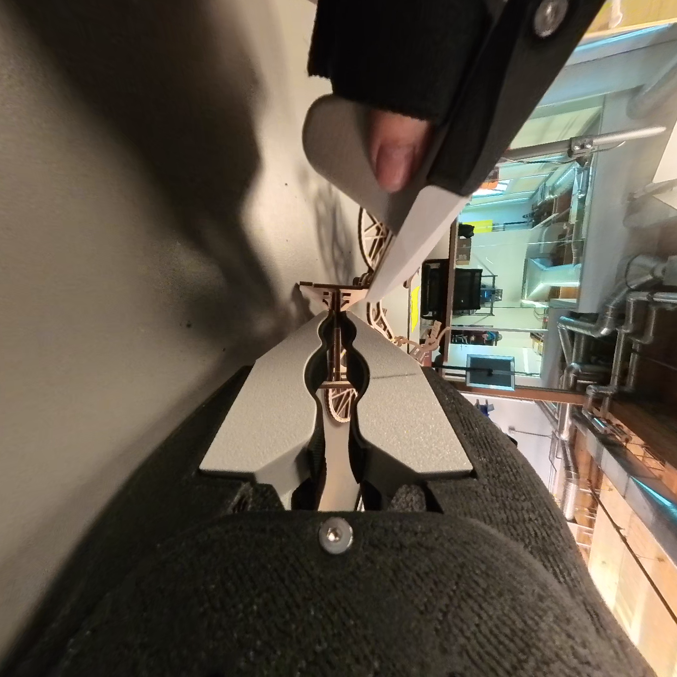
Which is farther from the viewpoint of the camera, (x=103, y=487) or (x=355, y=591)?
(x=103, y=487)

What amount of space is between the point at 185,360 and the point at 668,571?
5476 millimetres

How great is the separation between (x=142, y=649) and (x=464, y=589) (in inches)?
1.83

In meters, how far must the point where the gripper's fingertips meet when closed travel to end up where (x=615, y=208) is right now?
5.546

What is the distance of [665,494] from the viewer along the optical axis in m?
2.796

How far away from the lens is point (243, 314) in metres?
0.112

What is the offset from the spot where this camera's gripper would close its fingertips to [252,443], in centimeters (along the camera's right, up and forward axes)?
(-2.1, -4.0, -8.3)

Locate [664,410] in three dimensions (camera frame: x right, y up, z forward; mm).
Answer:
(4117, -915, 3588)

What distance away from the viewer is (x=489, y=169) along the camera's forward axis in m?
0.079

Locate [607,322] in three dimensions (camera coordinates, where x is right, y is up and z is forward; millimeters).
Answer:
(3738, 218, 3944)

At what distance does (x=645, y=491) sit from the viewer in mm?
2898

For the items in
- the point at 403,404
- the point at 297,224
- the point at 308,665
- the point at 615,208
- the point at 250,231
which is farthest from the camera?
the point at 615,208

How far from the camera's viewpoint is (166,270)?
0.268 ft

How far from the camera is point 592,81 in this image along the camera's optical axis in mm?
3592

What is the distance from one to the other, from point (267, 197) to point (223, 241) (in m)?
0.035

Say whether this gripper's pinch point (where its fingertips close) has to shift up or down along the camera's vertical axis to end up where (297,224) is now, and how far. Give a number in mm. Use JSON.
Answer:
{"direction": "up", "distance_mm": 45}

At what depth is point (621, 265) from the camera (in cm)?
391.5

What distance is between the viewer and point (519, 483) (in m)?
0.062

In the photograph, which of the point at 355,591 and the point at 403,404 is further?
the point at 403,404

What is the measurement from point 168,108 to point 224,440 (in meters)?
0.093

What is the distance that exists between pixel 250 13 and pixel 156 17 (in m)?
0.051

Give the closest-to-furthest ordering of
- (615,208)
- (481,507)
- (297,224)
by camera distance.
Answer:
1. (481,507)
2. (297,224)
3. (615,208)

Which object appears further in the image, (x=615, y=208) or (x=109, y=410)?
(x=615, y=208)

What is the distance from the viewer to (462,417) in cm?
7.8

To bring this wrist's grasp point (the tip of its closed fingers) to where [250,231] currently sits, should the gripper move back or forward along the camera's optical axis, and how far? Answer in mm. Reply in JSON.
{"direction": "back", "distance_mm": 39}

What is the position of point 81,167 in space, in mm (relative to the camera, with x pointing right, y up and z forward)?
(-57, 38, 62)

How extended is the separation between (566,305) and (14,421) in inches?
234.58
